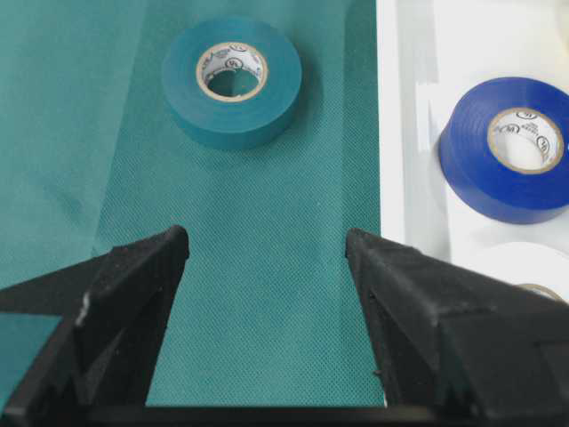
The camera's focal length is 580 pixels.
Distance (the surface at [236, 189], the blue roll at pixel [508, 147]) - 145 millimetres
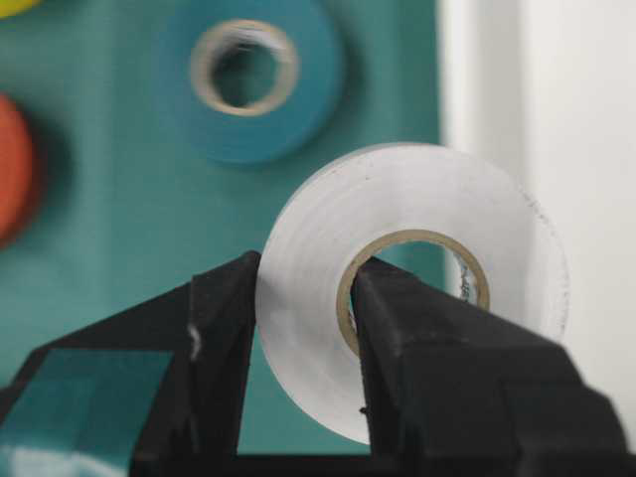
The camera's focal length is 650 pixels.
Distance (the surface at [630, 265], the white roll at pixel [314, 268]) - 165 millimetres
